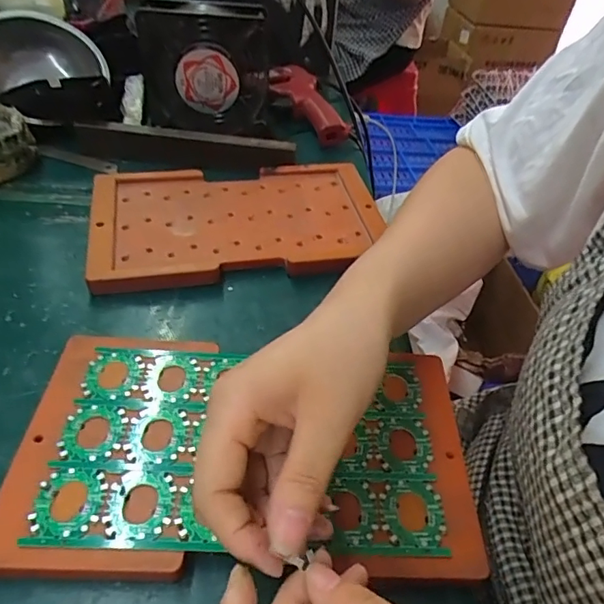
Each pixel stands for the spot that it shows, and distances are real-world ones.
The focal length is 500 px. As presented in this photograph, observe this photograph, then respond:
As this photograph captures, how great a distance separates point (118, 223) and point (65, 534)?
24.8cm

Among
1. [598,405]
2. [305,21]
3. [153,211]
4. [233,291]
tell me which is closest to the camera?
[598,405]

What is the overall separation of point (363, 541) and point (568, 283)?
16.7cm

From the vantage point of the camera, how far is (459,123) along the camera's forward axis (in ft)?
4.702

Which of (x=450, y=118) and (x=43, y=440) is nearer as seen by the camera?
(x=43, y=440)

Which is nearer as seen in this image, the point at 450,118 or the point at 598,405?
the point at 598,405

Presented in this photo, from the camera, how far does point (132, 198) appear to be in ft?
1.439

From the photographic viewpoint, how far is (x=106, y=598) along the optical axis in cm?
23.1

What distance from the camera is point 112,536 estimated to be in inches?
9.34

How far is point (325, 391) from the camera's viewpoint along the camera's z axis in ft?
0.662

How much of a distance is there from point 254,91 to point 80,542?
50.0cm

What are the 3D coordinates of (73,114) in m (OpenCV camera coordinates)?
(-0.218, -0.178, 0.498)

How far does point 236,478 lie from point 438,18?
2.482 meters

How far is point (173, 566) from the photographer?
231 mm

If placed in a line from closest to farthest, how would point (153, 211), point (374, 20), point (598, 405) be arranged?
1. point (598, 405)
2. point (153, 211)
3. point (374, 20)

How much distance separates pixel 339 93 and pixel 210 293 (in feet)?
1.314

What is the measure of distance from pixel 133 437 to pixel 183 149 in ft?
0.999

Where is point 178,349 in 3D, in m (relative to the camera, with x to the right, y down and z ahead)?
(-0.079, 0.030, 0.324)

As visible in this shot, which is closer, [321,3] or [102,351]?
[102,351]

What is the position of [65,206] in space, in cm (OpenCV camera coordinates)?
(-20.2, -8.1, 44.3)

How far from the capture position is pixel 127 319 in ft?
1.174

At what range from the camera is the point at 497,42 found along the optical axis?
2429 mm

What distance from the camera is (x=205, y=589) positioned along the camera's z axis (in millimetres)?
236
